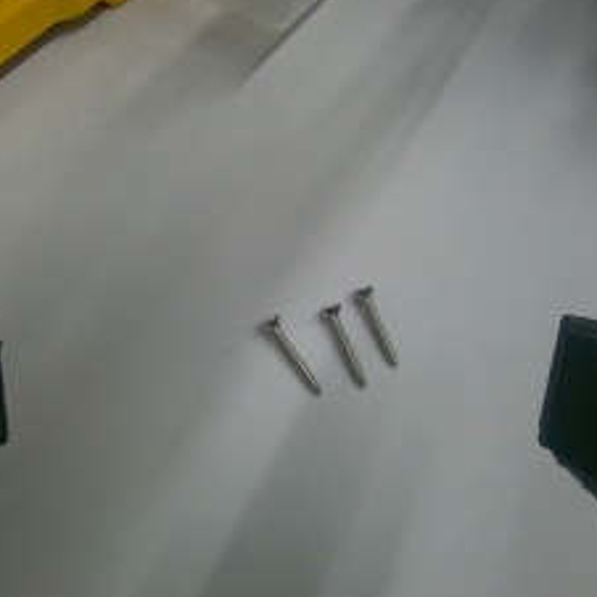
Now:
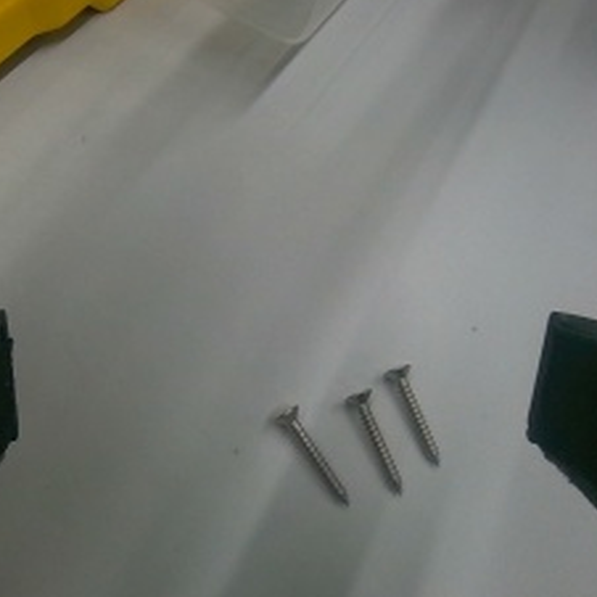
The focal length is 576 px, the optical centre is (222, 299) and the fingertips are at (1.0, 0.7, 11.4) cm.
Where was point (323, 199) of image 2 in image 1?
[303, 159]
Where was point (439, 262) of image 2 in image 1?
[401, 210]
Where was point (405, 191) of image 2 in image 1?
[374, 154]
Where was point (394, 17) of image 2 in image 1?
[369, 12]
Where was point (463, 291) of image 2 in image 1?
[421, 234]
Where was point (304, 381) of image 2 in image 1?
[284, 297]
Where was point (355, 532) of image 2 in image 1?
[326, 417]
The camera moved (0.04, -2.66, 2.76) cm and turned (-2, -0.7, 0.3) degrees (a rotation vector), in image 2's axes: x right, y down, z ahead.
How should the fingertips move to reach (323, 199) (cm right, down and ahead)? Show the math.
Same point in image 1: (303, 159)
Lens distortion: small
Without the rotation = (303, 159) rotated by (2, 0.7, -0.3) degrees = (310, 137)
Shift in y = 137 - 199 = -62 px
Pixels from centre = 137 - 299 = -162 px
Depth = (focal length * move down - pixels from centre * move ahead) / shift = (576 * (-2.66) - (-162) * 2.76) / (-62) = (-1532.16 - (-447.12)) / (-62) = -1085.04 / (-62) = 17.5 cm
Right of the camera = (x - centre x) * depth / focal length = (323 - 222) * 17.5 / 576 = 3.1 cm
Down from the camera = (y - centre y) * depth / focal length = (199 - 299) * 17.5 / 576 = -3.0 cm
Offset = (right, down, depth) - fingertips = (3.1, -3.0, 17.5) - (1.0, 0.7, 11.4) = (2.1, -3.7, 6.1) cm
Is that point where the fingertips would close? no
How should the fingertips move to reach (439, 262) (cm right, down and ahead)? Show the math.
Same point in image 1: (401, 210)
Lens distortion: small
Without the rotation = (401, 210) rotated by (2, 0.7, -0.3) degrees = (409, 188)
Shift in y = 188 - 262 = -74 px
Pixels from centre = 188 - 299 = -111 px
Depth = (focal length * move down - pixels from centre * move ahead) / shift = (576 * (-2.66) - (-111) * 2.76) / (-74) = (-1532.16 - (-306.36)) / (-74) = -1225.8 / (-74) = 16.6 cm
Right of the camera = (x - centre x) * depth / focal length = (439 - 222) * 16.6 / 576 = 6.3 cm
Down from the camera = (y - centre y) * depth / focal length = (262 - 299) * 16.6 / 576 = -1.1 cm
Offset = (right, down, depth) - fingertips = (6.3, -1.1, 16.6) - (1.0, 0.7, 11.4) = (5.3, -1.8, 5.2) cm
Is that point where the fingertips would close? no
